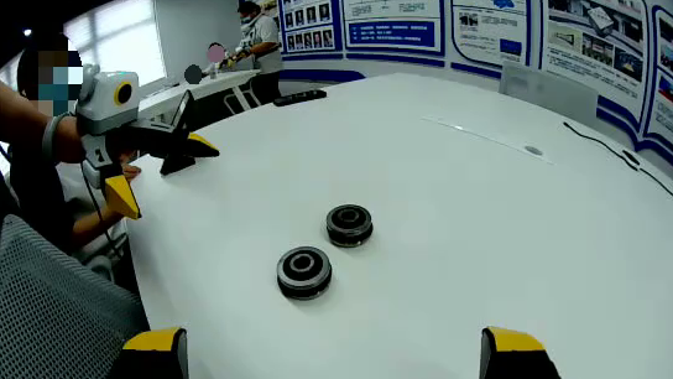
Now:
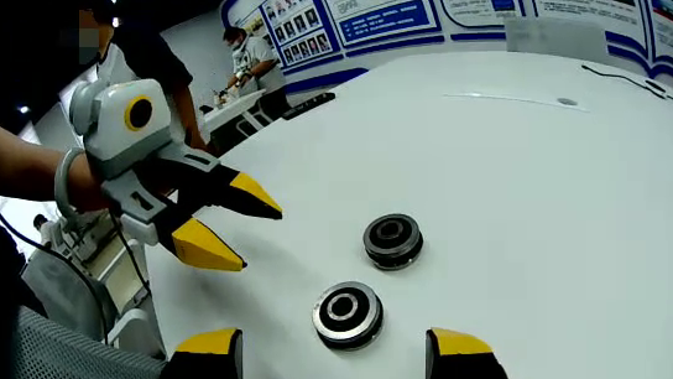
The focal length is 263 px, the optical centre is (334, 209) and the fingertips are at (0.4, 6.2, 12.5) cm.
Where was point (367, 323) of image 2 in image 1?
[318, 278]
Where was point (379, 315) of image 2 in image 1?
[328, 275]
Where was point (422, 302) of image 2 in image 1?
[368, 275]
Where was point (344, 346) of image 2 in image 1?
[296, 293]
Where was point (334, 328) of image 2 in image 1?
[292, 277]
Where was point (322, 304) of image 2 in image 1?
[286, 258]
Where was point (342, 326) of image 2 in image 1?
[298, 277]
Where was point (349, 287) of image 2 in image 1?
[310, 251]
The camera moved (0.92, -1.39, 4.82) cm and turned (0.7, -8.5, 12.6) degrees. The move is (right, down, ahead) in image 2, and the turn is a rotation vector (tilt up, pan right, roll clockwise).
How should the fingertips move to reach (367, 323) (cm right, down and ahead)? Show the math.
Match in image 1: (318, 278)
Lens distortion: too large to triangulate
Depth ≈ 13.6 cm
Right of the camera ≈ 1.8 cm
Down from the camera ≈ 6.4 cm
Offset = (right, down, depth) − fingertips = (1.8, 6.4, 13.6) − (0.4, 6.2, 12.5) = (1.4, 0.2, 1.1) cm
Would the fingertips close on that exact spot? maybe
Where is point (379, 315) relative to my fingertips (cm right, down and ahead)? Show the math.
Match in image 1: (328, 275)
Lens distortion: too large to triangulate
Depth ≈ 14.3 cm
Right of the camera ≈ 2.6 cm
Down from the camera ≈ 6.2 cm
Offset = (right, down, depth) − fingertips = (2.6, 6.2, 14.3) − (0.4, 6.2, 12.5) = (2.2, 0.0, 1.8) cm
Would the fingertips close on that exact spot? no
